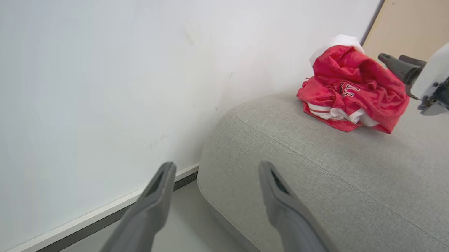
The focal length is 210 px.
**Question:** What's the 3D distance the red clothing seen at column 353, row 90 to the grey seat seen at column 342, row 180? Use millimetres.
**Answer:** 173 mm

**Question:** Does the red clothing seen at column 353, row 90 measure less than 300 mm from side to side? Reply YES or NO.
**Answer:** YES

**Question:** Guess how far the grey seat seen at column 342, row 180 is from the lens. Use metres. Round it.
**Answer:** 0.31 m

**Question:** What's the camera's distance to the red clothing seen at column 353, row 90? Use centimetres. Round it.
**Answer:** 36 cm

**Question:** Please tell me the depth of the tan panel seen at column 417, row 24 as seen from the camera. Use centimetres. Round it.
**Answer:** 89 cm

